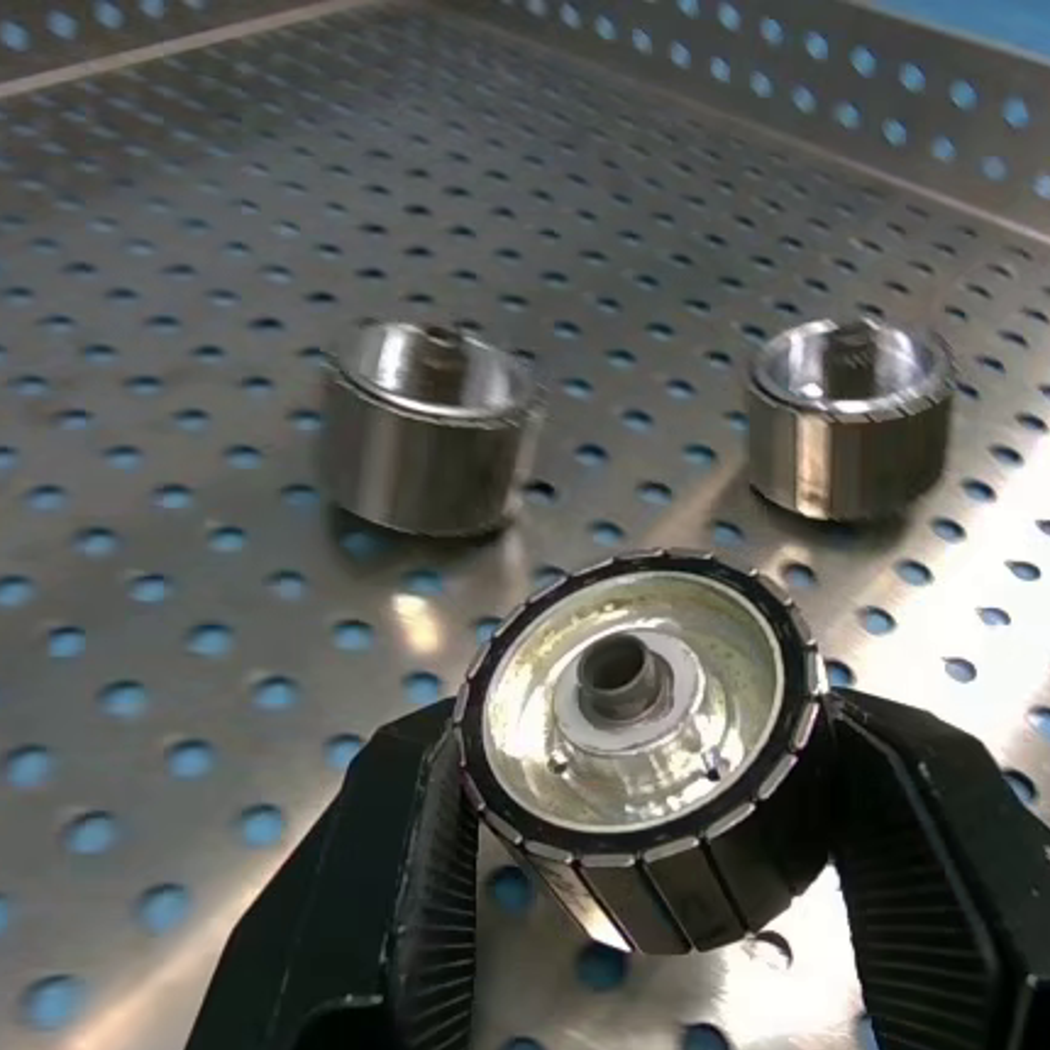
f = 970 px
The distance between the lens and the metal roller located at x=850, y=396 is 7 inches.
